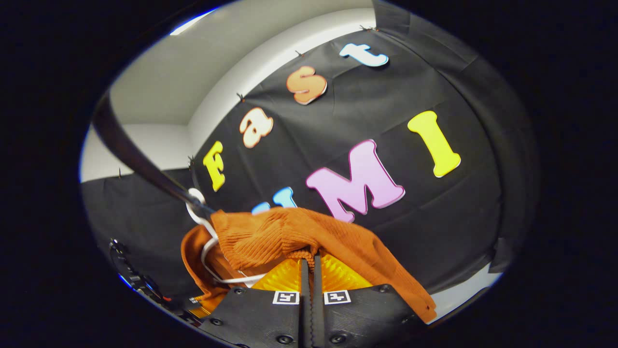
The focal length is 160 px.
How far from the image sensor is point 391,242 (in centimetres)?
53.8

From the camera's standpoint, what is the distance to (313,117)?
0.66 meters

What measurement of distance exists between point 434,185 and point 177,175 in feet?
5.86

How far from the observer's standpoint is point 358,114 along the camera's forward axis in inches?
23.06

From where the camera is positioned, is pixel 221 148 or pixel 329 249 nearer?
pixel 329 249

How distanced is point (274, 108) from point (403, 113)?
0.64 meters

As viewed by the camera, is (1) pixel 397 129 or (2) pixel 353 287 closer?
(2) pixel 353 287

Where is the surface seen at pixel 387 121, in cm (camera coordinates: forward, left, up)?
(53.8, -31.7, 26.4)

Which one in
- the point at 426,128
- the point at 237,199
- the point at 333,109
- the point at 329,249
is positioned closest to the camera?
the point at 329,249

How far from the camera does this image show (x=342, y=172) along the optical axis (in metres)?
0.62

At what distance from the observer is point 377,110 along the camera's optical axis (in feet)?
1.80

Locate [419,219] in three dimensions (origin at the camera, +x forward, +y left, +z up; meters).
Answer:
(0.494, -0.445, -0.191)

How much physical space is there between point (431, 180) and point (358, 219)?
360 millimetres

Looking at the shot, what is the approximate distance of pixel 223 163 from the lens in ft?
2.91

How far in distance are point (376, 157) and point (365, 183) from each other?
0.12 m

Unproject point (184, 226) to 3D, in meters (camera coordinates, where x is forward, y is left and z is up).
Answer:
(0.903, 1.045, -0.457)

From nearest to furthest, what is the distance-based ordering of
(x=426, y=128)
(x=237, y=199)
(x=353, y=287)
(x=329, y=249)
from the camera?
(x=353, y=287), (x=329, y=249), (x=426, y=128), (x=237, y=199)

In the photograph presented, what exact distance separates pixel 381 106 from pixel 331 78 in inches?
11.86

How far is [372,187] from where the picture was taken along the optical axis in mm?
570

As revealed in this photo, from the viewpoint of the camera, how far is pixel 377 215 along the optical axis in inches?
22.20

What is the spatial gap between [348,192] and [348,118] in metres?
0.35

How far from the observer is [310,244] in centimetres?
13.0

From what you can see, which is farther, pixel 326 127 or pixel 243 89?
pixel 243 89
